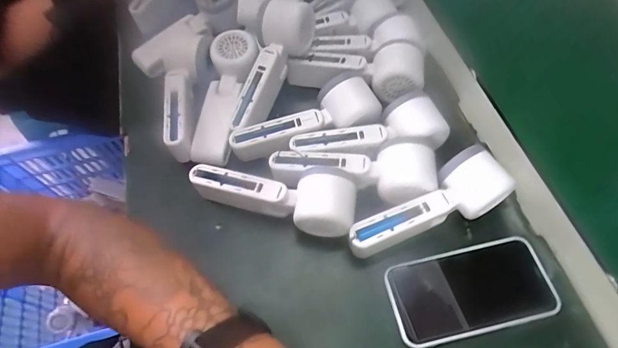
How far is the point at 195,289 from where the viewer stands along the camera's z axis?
0.904 ft

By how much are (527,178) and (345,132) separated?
19.3cm

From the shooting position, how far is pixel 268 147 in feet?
1.332

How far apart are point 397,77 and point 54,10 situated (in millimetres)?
481

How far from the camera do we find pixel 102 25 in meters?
0.528

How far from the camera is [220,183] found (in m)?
0.371

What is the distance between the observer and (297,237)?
380 mm

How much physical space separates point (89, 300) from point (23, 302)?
68.1 cm

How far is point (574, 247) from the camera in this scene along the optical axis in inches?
14.71

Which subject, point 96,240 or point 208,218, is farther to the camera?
point 208,218

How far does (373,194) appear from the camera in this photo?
0.385 meters

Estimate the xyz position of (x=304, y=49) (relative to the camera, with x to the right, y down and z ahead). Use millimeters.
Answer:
(-6, -147, 442)

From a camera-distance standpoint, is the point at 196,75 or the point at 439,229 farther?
the point at 196,75

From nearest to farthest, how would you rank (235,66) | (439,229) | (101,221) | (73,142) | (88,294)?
1. (88,294)
2. (101,221)
3. (439,229)
4. (235,66)
5. (73,142)

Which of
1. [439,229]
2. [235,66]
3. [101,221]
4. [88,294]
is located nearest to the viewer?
[88,294]

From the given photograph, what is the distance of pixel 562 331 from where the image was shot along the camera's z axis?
0.331 metres

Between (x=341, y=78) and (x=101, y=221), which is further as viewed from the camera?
(x=341, y=78)

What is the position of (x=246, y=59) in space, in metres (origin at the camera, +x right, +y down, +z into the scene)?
(-0.071, -0.131, 0.429)

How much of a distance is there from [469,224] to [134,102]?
43.6cm

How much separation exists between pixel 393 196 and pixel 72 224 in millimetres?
288

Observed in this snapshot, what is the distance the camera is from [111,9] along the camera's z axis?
500 millimetres

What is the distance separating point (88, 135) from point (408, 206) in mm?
714

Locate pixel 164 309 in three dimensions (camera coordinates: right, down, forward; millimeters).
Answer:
(-101, 94, 262)
